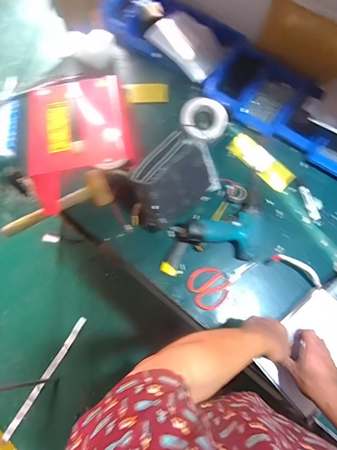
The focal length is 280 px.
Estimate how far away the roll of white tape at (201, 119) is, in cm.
79.4
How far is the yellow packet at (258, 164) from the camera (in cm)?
79.4
